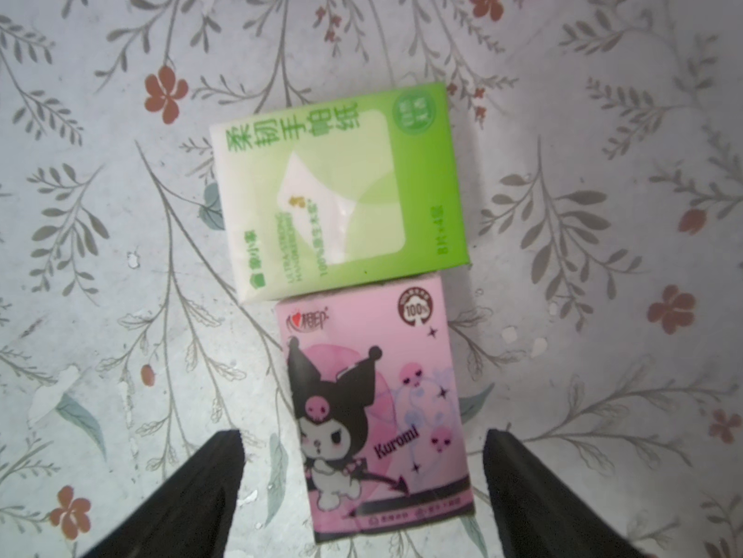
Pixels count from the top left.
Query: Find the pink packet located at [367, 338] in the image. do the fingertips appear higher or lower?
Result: lower
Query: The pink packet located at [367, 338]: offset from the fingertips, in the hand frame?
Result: 0.1 centimeters to the right / 2.9 centimeters up / 1.4 centimeters forward
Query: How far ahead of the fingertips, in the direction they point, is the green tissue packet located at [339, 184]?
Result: ~3.1 centimeters
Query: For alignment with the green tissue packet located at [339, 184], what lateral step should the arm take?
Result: 0.8 centimeters to the left
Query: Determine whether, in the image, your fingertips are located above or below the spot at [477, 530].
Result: above
